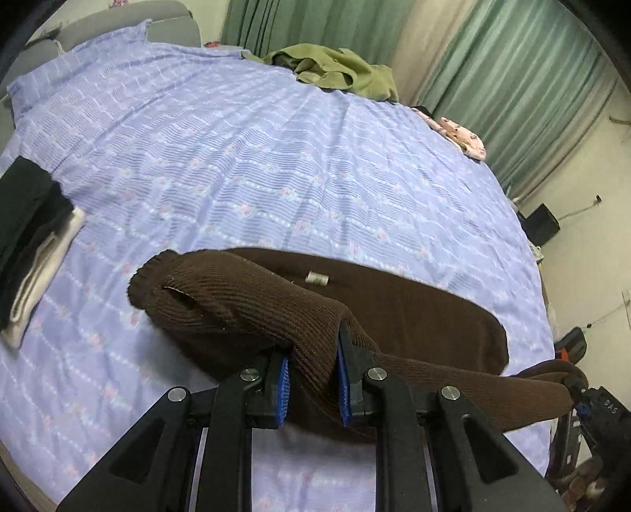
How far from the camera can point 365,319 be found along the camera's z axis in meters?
0.275

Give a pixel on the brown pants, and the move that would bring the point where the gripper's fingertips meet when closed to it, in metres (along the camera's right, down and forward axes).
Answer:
(414, 311), offset (0.135, 0.022, 0.169)

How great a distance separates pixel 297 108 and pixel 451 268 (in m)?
0.519

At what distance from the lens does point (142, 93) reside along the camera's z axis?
0.404m

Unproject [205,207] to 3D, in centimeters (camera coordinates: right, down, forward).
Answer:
(-14.8, -8.5, 31.0)

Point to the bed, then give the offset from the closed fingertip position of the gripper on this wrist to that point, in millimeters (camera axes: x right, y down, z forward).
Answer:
(276, 177), offset (-57, -181, 240)

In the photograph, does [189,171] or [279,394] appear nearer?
[279,394]

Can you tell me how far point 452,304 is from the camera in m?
0.325

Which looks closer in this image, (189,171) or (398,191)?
(189,171)

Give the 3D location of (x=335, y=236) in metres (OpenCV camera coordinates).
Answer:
(0.033, -0.046, 0.345)

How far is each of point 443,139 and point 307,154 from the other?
82.3 cm

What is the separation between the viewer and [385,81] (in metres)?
0.798

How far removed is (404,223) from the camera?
409mm

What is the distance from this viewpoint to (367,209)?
39.5 centimetres

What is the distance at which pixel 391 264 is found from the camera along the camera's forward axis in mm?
354

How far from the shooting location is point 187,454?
1.89 inches

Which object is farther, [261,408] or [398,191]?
[398,191]

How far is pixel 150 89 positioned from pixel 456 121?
195.8 centimetres

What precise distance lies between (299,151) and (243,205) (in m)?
0.175
